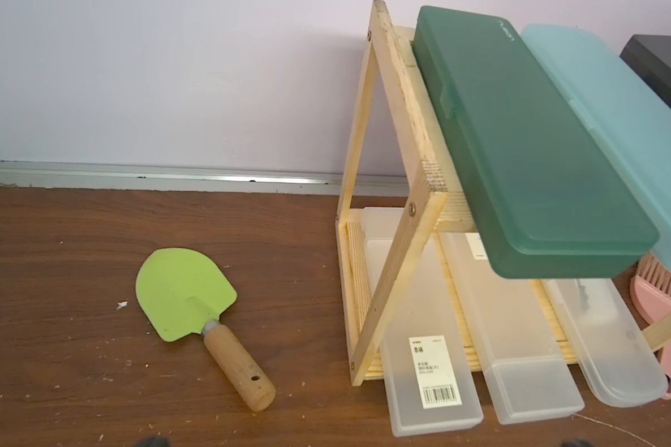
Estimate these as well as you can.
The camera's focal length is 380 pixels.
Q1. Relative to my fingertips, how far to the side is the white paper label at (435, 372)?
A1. right by 0.055 meters

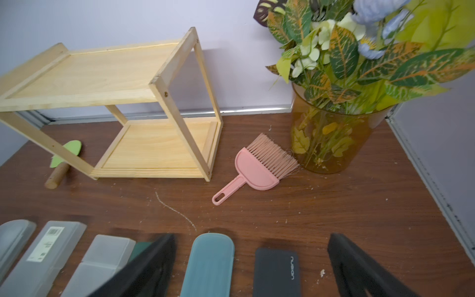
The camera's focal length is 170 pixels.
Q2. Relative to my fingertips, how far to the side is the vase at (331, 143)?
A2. right by 0.154 meters

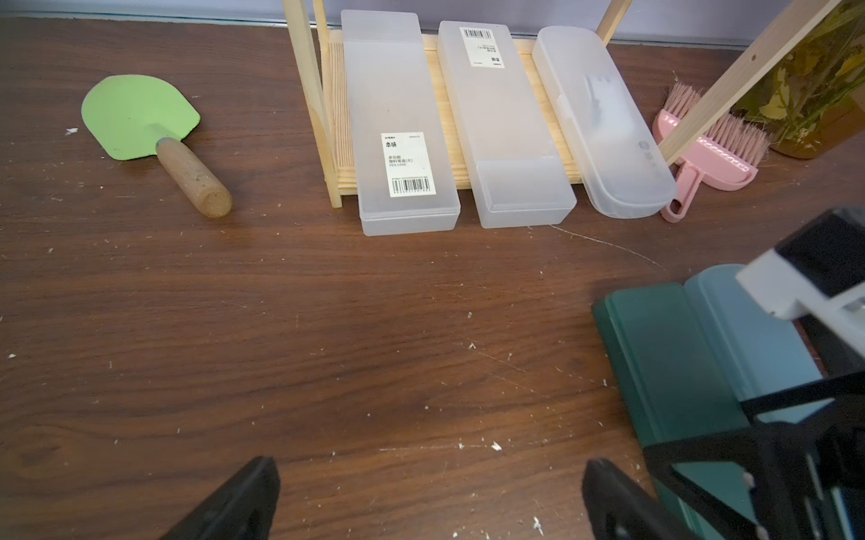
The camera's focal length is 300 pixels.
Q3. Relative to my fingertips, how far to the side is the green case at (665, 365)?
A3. right by 0.173 meters

